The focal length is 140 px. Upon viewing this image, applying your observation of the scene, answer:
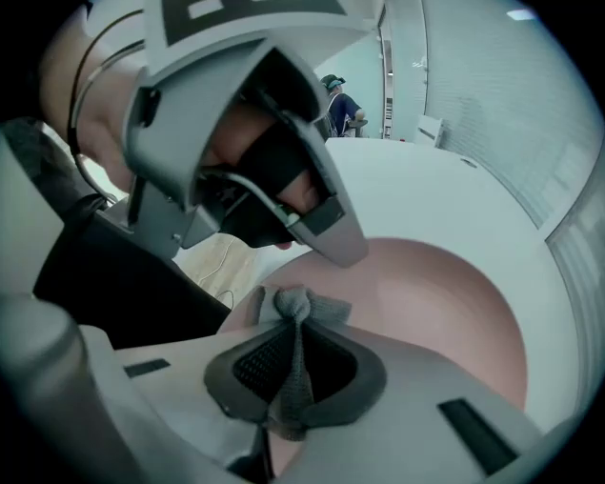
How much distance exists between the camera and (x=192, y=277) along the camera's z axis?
46.53 inches

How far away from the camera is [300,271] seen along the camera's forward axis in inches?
4.58

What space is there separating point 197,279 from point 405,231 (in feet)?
5.064

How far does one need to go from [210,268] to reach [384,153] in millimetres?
1490

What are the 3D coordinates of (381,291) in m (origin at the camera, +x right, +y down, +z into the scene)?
(0.067, 0.041, 0.110)

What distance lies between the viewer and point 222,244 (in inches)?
53.91

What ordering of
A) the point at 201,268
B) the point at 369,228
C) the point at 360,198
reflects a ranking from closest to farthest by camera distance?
the point at 369,228, the point at 360,198, the point at 201,268

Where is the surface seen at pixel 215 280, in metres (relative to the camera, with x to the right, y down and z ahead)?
(-0.759, 0.335, 1.127)

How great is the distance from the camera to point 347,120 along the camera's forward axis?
0.994 meters

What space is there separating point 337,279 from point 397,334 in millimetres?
69

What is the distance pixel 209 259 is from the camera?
1.282m

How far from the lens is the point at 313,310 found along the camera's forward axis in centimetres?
9.3

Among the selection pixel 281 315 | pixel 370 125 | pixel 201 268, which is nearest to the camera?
pixel 281 315

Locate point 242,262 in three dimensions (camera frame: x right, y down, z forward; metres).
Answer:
(-0.524, 0.178, 1.197)

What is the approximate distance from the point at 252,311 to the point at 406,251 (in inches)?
5.08

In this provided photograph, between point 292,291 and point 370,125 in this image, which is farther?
point 370,125

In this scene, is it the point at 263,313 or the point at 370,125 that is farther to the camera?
the point at 370,125

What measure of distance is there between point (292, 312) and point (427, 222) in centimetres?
20.6

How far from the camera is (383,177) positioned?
0.246m

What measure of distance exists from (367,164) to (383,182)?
8.6 centimetres

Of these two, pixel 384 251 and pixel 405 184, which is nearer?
pixel 384 251

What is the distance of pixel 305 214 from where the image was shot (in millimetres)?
84

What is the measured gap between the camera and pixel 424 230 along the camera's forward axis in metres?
0.155
